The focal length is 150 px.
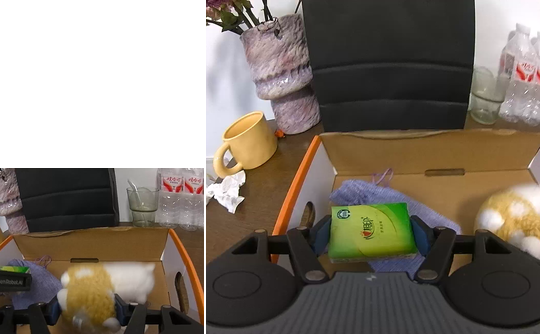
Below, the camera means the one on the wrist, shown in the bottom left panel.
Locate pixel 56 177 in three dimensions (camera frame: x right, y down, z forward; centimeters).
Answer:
(-10.3, -17.9, 31.5)

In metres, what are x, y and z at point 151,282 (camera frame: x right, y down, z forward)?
(0.062, 0.037, 0.174)

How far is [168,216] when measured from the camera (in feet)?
1.250

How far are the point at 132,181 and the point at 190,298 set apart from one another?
35.8 centimetres

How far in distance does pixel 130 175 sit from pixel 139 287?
1.111 ft

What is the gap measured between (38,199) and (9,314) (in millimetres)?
353

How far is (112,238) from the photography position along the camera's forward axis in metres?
0.265

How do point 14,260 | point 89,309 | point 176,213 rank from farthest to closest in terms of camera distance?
point 176,213 > point 14,260 > point 89,309

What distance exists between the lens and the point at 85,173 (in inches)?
11.74

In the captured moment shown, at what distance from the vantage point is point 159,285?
22.9 centimetres

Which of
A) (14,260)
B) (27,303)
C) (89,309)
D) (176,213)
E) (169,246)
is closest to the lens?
(89,309)

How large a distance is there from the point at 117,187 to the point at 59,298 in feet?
1.249

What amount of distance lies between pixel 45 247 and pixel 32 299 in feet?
0.403

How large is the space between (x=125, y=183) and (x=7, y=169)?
353mm

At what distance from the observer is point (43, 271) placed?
255 millimetres

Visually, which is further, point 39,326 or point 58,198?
point 58,198

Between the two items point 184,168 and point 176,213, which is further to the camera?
point 176,213

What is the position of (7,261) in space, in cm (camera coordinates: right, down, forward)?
(-20.1, 2.0, 27.6)

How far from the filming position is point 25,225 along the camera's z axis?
448 mm

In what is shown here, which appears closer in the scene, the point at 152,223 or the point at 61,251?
the point at 61,251

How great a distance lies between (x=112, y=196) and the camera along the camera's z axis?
0.317 m

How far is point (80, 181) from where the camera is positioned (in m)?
0.311

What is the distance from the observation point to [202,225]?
374mm
